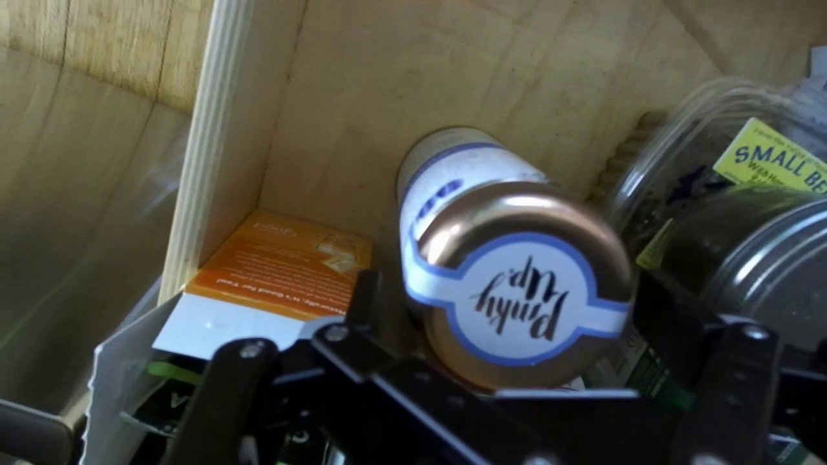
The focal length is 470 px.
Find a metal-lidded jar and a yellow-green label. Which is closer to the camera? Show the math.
Metal-lidded jar: pixel (518, 267), depth ~ 12.4 cm
Yellow-green label: pixel (762, 159), depth ~ 20.4 cm
Depths: 12.4 < 20.4
Closer to the camera: metal-lidded jar
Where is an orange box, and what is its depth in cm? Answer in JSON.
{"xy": [274, 283], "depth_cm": 18.9}
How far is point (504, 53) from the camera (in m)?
0.243
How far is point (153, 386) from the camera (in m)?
0.162
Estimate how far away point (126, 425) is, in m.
0.153
